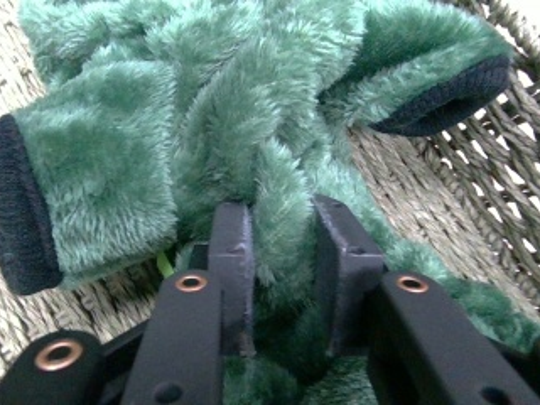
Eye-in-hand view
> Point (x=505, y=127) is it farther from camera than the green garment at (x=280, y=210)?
yes
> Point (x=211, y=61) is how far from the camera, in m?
approx. 0.096 metres
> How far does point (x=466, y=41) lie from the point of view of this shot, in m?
approx. 0.096 metres
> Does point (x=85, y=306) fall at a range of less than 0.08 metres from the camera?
no
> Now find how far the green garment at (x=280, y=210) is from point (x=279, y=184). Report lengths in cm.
approx. 0.7 centimetres
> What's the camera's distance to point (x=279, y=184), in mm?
approx. 96 millimetres
